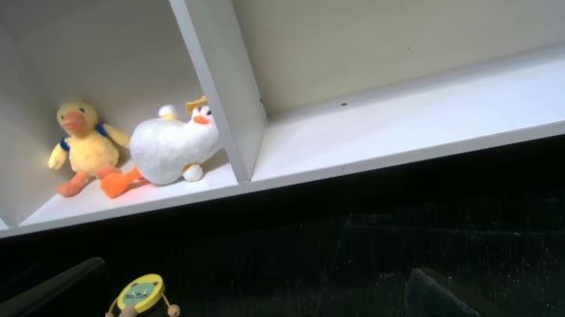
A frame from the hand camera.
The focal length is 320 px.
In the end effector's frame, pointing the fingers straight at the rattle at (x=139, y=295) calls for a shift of 0.131 m left and 0.200 m down.
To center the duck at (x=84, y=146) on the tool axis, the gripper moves 0.255 m left and 0.108 m down.
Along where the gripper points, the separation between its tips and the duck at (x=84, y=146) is 0.328 m.
